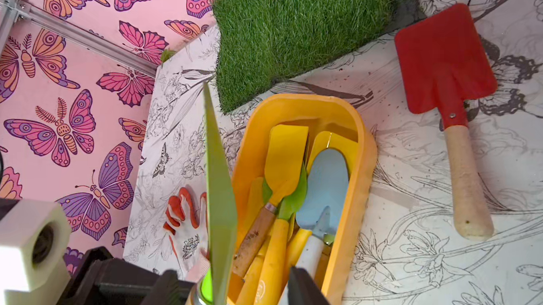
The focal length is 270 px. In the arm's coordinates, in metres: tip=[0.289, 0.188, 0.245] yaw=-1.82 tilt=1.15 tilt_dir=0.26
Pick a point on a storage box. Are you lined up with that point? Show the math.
Storage box: pixel (361, 166)
Where the gripper would land if lowered vertically: (434, 281)
Error right in the picture ≈ -0.017 m
Error up in the picture ≈ 0.087 m
Picture right, in the arm's axes = (cos(yaw), sin(yaw)) = (cos(-1.82), sin(-1.82)) = (-0.247, -0.969)
Picture up, in the arm's axes = (-sin(yaw), cos(yaw)) = (0.969, -0.247)
Move = error right × picture right + error up × picture up = -0.017 × (-0.247, -0.969) + 0.087 × (0.969, -0.247) = (0.089, -0.005) m
New position = tip + move = (0.289, 0.188) + (0.089, -0.005) = (0.378, 0.183) m
Length of the move = √(0.089² + (-0.005)²) = 0.089 m
Lined up (within 0.02 m)? 0.089 ≥ 0.02, so no
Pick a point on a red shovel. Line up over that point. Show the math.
Red shovel: pixel (446, 63)
Where the gripper would land if lowered vertically: (434, 281)
Error right in the picture ≈ 0.064 m
Error up in the picture ≈ 0.176 m
Picture right, in the arm's axes = (cos(yaw), sin(yaw)) = (cos(-1.82), sin(-1.82)) = (-0.247, -0.969)
Picture up, in the arm's axes = (-sin(yaw), cos(yaw)) = (0.969, -0.247)
Move = error right × picture right + error up × picture up = 0.064 × (-0.247, -0.969) + 0.176 × (0.969, -0.247) = (0.155, -0.105) m
New position = tip + move = (0.289, 0.188) + (0.155, -0.105) = (0.444, 0.083) m
Length of the move = √(0.155² + (-0.105)²) = 0.187 m
Lined up already (within 0.02 m)? 0.187 ≥ 0.02, so no
